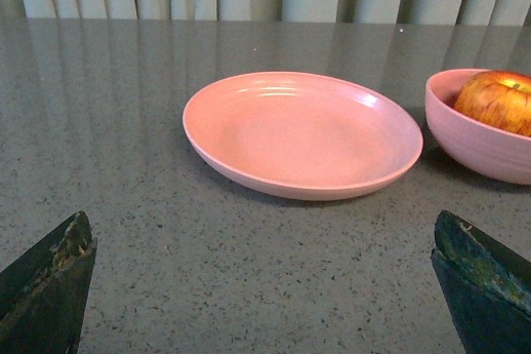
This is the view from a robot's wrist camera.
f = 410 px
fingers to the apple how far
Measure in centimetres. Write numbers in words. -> Thirty centimetres
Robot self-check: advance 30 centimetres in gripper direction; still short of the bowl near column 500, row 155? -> Nope
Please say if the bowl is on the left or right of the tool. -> Right
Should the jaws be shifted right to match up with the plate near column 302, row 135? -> Yep
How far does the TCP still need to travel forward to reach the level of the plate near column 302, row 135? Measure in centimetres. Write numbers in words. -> Twenty-three centimetres
